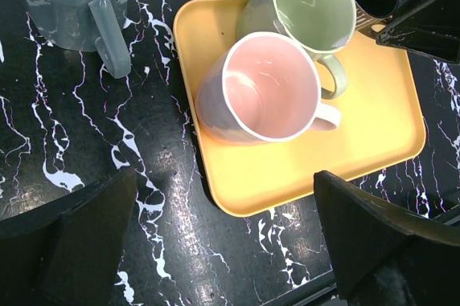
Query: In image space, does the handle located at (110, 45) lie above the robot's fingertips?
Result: yes
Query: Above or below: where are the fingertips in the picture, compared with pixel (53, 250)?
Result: above
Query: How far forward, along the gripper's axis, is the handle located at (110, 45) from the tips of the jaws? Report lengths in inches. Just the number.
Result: 4.5
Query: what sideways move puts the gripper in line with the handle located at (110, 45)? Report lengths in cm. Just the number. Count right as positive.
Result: -8.6
